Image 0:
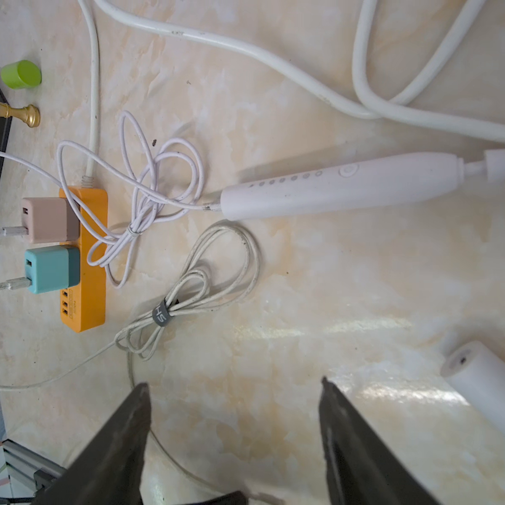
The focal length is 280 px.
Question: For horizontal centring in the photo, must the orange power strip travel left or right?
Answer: right

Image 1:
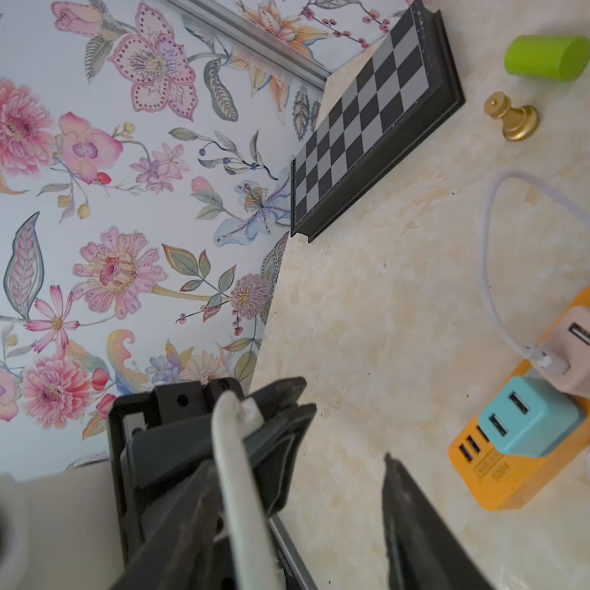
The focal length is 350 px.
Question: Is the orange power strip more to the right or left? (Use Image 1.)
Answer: right

